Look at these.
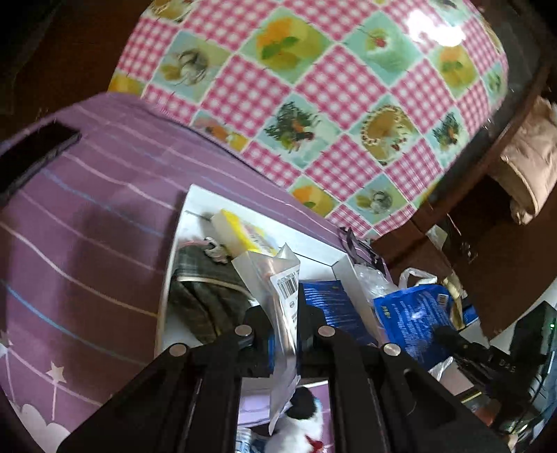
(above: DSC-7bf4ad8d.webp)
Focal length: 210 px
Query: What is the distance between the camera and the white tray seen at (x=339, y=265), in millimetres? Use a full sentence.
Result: The depth at the white tray seen at (x=339, y=265) is 348 mm.
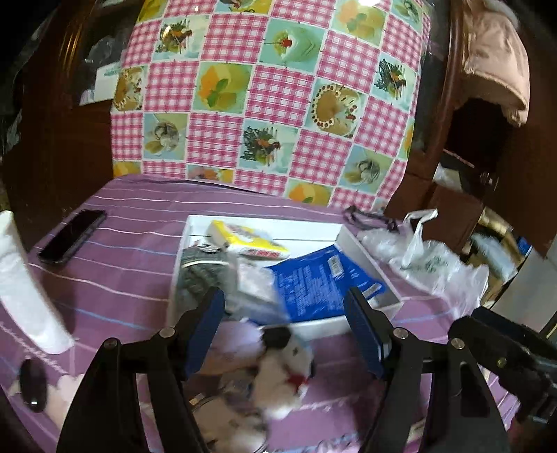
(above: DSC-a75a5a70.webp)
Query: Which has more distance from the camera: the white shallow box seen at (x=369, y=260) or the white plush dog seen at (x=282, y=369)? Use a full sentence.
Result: Comparing the white shallow box seen at (x=369, y=260) and the white plush dog seen at (x=282, y=369), the more distant object is the white shallow box.
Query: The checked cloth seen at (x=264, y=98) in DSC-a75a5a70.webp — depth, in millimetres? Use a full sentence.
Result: Looking through the camera, the checked cloth seen at (x=264, y=98) in DSC-a75a5a70.webp is about 374 mm away.
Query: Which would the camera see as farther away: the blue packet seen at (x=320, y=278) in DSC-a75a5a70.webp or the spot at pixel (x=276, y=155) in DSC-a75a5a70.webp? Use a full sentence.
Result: Of the pair the blue packet seen at (x=320, y=278) in DSC-a75a5a70.webp and the spot at pixel (x=276, y=155) in DSC-a75a5a70.webp, the one farther out is the spot at pixel (x=276, y=155) in DSC-a75a5a70.webp.
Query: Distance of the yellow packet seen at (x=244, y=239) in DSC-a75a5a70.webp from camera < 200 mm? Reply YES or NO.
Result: NO
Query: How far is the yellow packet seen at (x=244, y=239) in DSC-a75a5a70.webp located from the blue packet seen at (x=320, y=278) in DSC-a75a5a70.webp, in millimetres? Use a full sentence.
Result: Going straight from the yellow packet seen at (x=244, y=239) in DSC-a75a5a70.webp to the blue packet seen at (x=320, y=278) in DSC-a75a5a70.webp covers 104 mm.
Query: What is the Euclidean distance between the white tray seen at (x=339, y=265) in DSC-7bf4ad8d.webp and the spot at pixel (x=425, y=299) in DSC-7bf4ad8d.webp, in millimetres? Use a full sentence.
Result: The 3D distance between the white tray seen at (x=339, y=265) in DSC-7bf4ad8d.webp and the spot at pixel (x=425, y=299) in DSC-7bf4ad8d.webp comes to 170 mm.
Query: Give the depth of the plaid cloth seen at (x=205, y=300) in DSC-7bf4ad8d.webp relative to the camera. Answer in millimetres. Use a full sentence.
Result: The camera is separated from the plaid cloth seen at (x=205, y=300) in DSC-7bf4ad8d.webp by 132 mm.
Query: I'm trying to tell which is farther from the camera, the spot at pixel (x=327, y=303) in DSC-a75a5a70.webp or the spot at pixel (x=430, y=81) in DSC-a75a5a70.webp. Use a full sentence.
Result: Ranking the spot at pixel (x=327, y=303) in DSC-a75a5a70.webp and the spot at pixel (x=430, y=81) in DSC-a75a5a70.webp by depth, the farther comes out as the spot at pixel (x=430, y=81) in DSC-a75a5a70.webp.
